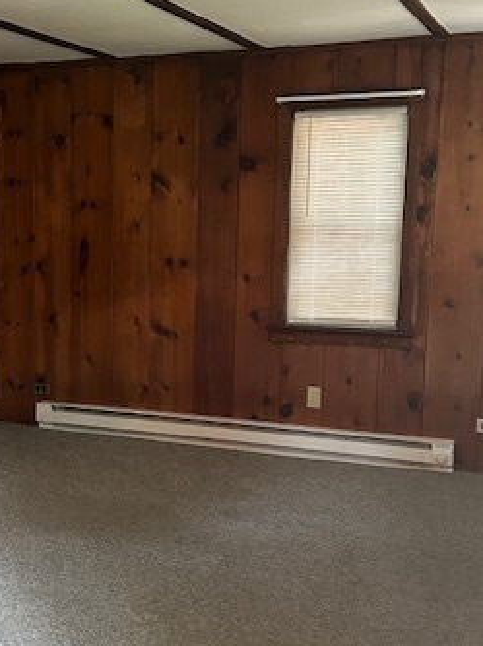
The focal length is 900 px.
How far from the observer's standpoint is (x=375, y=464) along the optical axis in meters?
4.68

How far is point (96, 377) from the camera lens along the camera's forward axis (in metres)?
5.28

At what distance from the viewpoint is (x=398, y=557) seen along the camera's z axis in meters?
3.45

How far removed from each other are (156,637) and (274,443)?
2.21m

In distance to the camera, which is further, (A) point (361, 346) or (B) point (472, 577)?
(A) point (361, 346)

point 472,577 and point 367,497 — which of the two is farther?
point 367,497

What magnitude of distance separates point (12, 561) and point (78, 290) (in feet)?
7.46

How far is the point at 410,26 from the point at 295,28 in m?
0.53

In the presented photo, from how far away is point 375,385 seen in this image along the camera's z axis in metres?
4.75

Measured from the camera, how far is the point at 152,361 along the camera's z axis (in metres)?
5.15

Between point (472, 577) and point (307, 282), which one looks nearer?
point (472, 577)

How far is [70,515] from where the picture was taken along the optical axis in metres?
3.80

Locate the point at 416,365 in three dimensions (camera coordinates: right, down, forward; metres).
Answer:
(0.90, 0.22, 4.67)

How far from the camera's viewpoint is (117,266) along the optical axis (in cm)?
517

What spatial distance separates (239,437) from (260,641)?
2222 mm

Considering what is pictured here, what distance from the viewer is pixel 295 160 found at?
15.7 feet

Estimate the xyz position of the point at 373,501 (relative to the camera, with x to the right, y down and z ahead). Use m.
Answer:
(0.60, 0.82, 4.11)

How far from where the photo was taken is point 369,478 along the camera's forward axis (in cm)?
448

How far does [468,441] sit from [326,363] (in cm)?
83

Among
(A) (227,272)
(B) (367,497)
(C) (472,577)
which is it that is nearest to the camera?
(C) (472,577)

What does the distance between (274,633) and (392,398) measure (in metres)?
2.14

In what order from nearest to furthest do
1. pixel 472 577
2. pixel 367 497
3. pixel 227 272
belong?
pixel 472 577 < pixel 367 497 < pixel 227 272

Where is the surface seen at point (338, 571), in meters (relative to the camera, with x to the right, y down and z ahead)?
(0.36, 0.92, 3.29)
